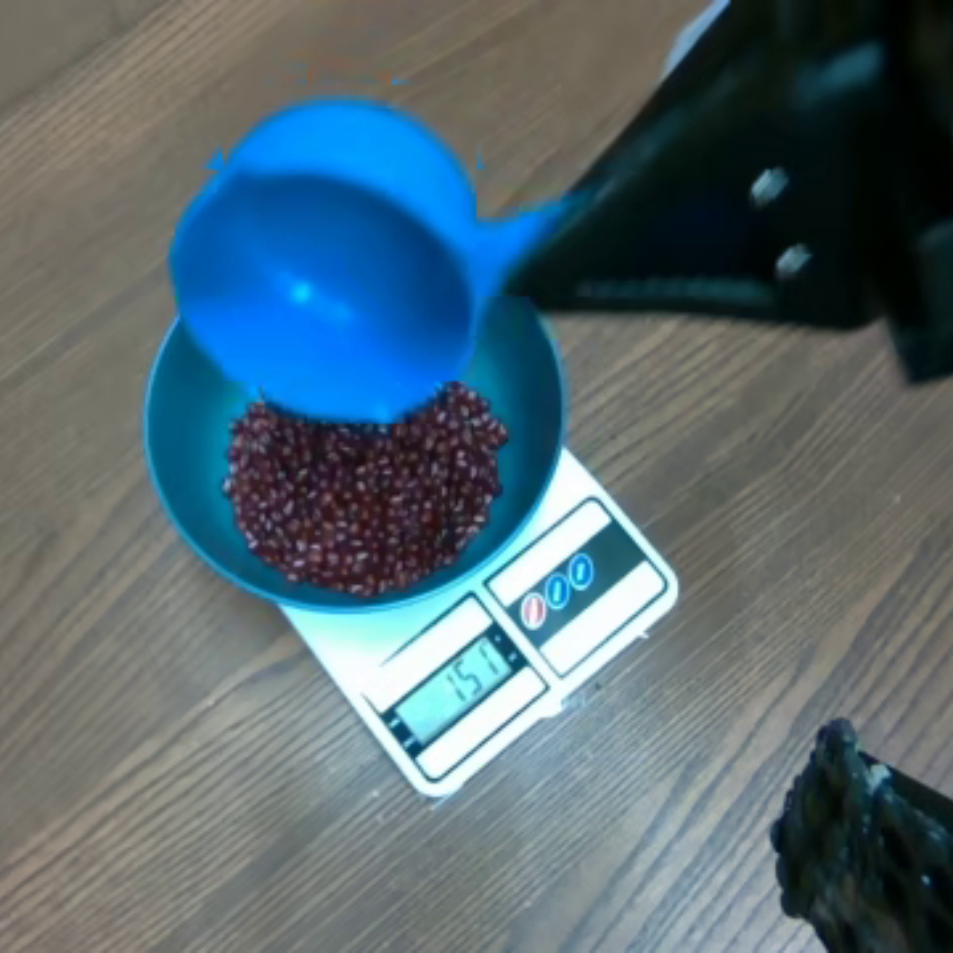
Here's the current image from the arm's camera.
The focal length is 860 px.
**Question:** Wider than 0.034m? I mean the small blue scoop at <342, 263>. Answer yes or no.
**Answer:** Yes

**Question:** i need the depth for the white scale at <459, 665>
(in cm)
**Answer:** About 39cm

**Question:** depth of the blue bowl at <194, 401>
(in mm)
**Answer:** About 369mm

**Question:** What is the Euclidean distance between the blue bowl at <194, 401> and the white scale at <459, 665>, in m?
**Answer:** About 0.17m

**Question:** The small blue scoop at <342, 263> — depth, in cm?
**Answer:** About 24cm

